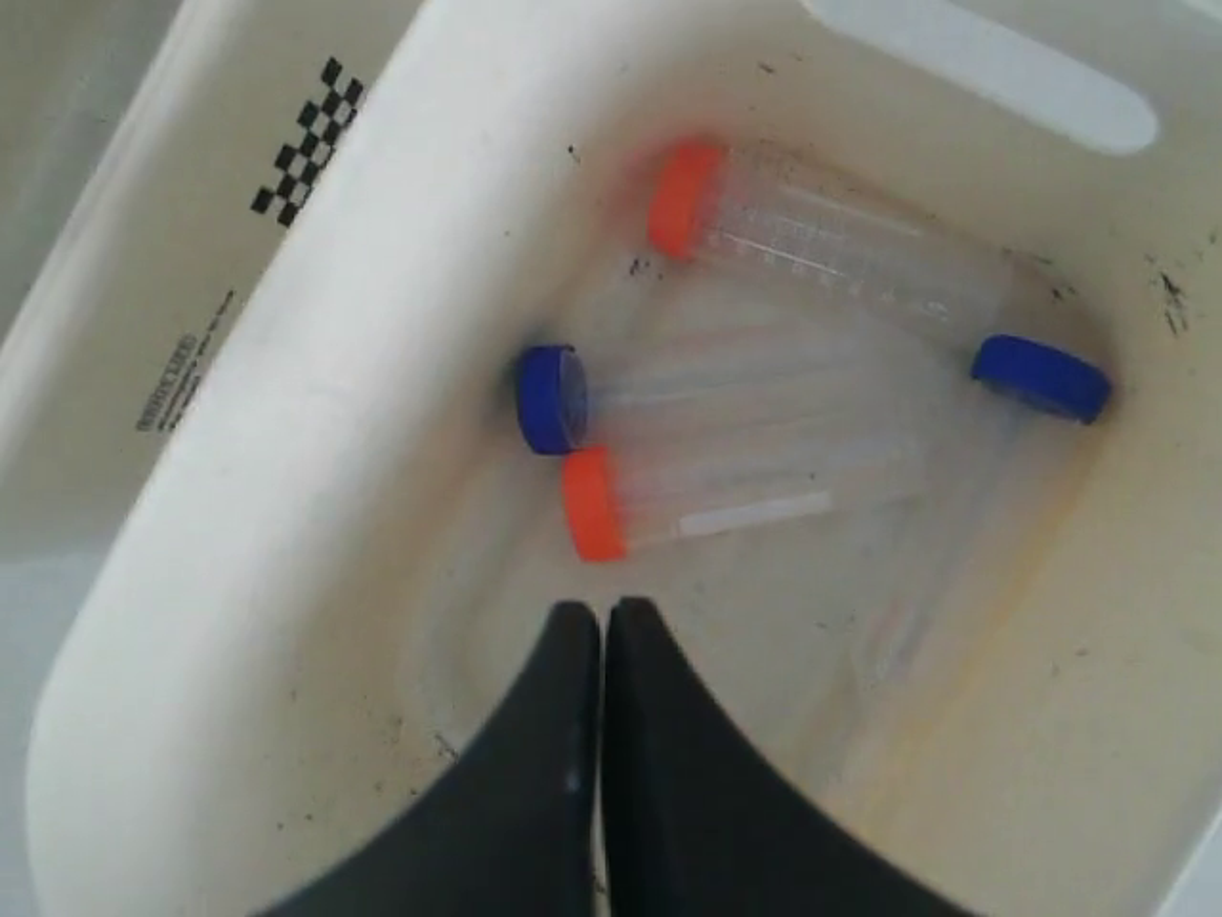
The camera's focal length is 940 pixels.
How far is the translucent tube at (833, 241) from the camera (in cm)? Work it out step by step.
Physical span ≈ 11.1 cm
Endpoints: (660, 185), (1012, 299)
Span in the image = √((1012 - 660)² + (299 - 185)²) = 370 px
Depth = focal length · physical span / span in the image = 940 · 11.1 / 370 = 28.2 cm
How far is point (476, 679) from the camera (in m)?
0.31
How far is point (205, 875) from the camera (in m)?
0.21
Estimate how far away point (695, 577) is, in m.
0.30
